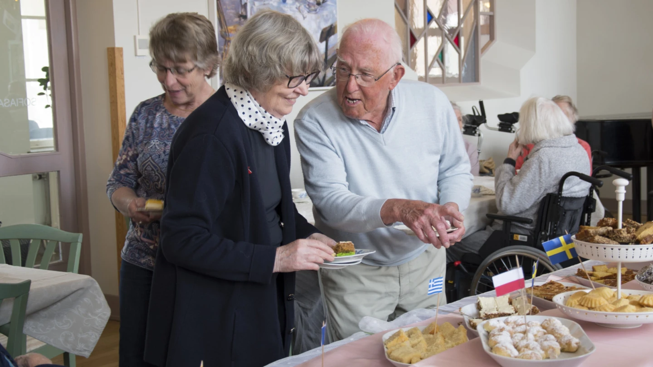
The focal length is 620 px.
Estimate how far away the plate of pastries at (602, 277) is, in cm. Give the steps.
Edges: (574, 274), (635, 276)
True size ≈ 18.2 cm
Apparent size = √((635 - 574)² + (276 - 274)²) = 61 px
Distance from the camera = focal length × true size / apparent size = 620 × 18.2 / 61 = 185.0 cm
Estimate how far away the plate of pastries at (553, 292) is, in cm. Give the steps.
Edges: (532, 303), (588, 288)
True size ≈ 15.8 cm
Apparent size = √((588 - 532)² + (303 - 288)²) = 58 px
Distance from the camera = focal length × true size / apparent size = 620 × 15.8 / 58 = 168.9 cm
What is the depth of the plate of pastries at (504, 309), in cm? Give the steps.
Edges: (466, 326), (535, 305)
True size ≈ 17.6 cm
Apparent size = √((535 - 466)² + (326 - 305)²) = 72 px
Distance from the camera = focal length × true size / apparent size = 620 × 17.6 / 72 = 151.6 cm
